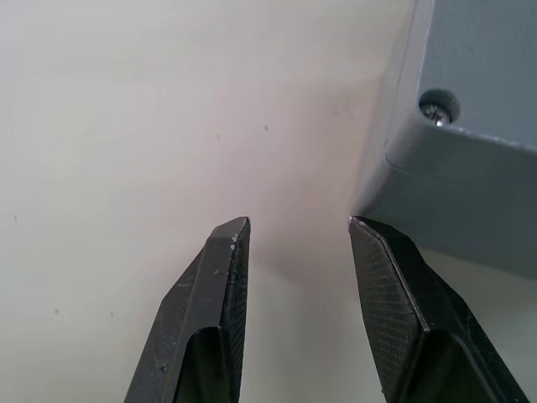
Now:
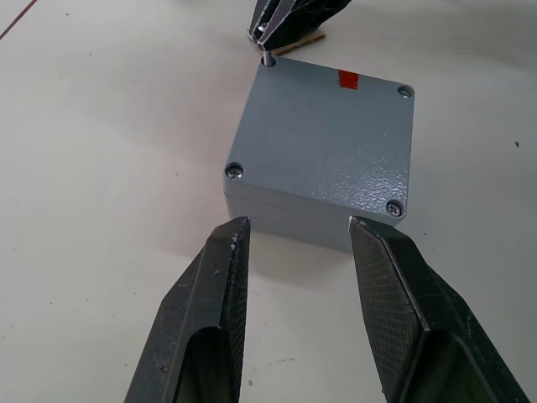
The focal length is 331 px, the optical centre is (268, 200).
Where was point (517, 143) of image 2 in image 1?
out of view
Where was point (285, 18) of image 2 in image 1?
out of view
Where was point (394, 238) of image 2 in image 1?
on the gripper
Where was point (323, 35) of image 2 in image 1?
out of view
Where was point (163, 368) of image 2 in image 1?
on the gripper
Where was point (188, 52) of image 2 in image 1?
out of view
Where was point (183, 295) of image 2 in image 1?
on the gripper
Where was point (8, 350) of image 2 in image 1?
out of view
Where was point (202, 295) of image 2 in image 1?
on the gripper
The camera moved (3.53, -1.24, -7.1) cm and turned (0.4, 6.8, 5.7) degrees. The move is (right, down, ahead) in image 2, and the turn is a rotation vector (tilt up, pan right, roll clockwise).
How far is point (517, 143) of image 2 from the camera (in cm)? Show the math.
Match in image 1: out of view, so can't triangulate
Depth ≈ 20.0 cm
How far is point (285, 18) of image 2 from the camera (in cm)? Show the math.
Match in image 1: out of view, so can't triangulate
Depth ≈ 14.6 cm
